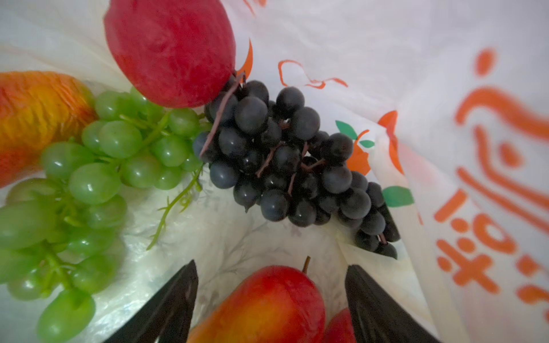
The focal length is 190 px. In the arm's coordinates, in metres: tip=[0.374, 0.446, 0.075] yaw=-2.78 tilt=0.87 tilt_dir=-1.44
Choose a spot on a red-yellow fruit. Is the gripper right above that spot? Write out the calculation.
Red-yellow fruit: pixel (262, 305)
Going straight down, the gripper lands at: (265, 273)
Error right in the picture ≈ -0.003 m
Error up in the picture ≈ -0.014 m
Picture right, in the arm's axes = (cos(yaw), sin(yaw)) = (cos(-2.78), sin(-2.78)) = (-0.935, -0.354)
Picture up, in the arm's axes = (-sin(yaw), cos(yaw)) = (0.354, -0.935)
Move = error right × picture right + error up × picture up = -0.003 × (-0.935, -0.354) + (-0.014) × (0.354, -0.935) = (-0.002, 0.014) m
Goal = tip + move = (0.374, 0.446) + (-0.002, 0.014) = (0.372, 0.460) m
Distance to move = √((-0.002)² + 0.014²) = 0.014 m
Lined up (within 0.02 m)? 0.014 < 0.02, so yes
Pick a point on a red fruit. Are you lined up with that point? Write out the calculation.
Red fruit: pixel (169, 50)
Going straight down, the gripper lands at: (265, 273)
Error right in the picture ≈ -0.057 m
Error up in the picture ≈ 0.084 m
Picture right, in the arm's axes = (cos(yaw), sin(yaw)) = (cos(-2.78), sin(-2.78)) = (-0.935, -0.354)
Picture up, in the arm's axes = (-sin(yaw), cos(yaw)) = (0.354, -0.935)
Move = error right × picture right + error up × picture up = -0.057 × (-0.935, -0.354) + 0.084 × (0.354, -0.935) = (0.083, -0.058) m
Goal = tip + move = (0.374, 0.446) + (0.083, -0.058) = (0.457, 0.388) m
Distance to move = √(0.083² + (-0.058)²) = 0.101 m
Lined up (within 0.02 m)? 0.101 ≥ 0.02, so no
